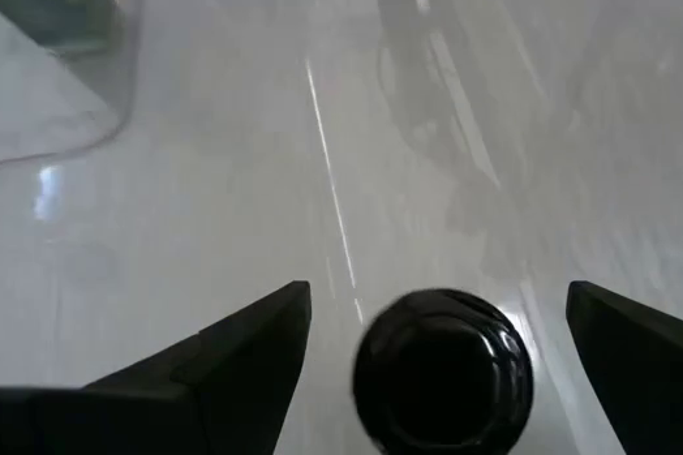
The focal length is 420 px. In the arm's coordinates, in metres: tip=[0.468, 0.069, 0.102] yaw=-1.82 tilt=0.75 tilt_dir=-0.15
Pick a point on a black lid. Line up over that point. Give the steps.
Black lid: at (443, 369)
Going straight down, the gripper lands at: (441, 297)
Error right in the picture ~ 0.001 m
Error up in the picture ~ -0.018 m
Picture right, in the arm's axes = (cos(yaw), sin(yaw)) = (cos(-1.82), sin(-1.82)) = (-0.247, -0.969)
Picture up, in the arm's axes = (-sin(yaw), cos(yaw)) = (0.969, -0.247)
Move = error right * picture right + error up * picture up = 0.001 * (-0.247, -0.969) + (-0.018) * (0.969, -0.247) = (-0.018, 0.003) m
Target = tip + move = (0.468, 0.069) + (-0.018, 0.003) = (0.450, 0.072) m
Length of the move = sqrt((-0.018)**2 + 0.003**2) = 0.018 m
Lined up before moving (within 0.02 m)? 0.018 < 0.02, so yes
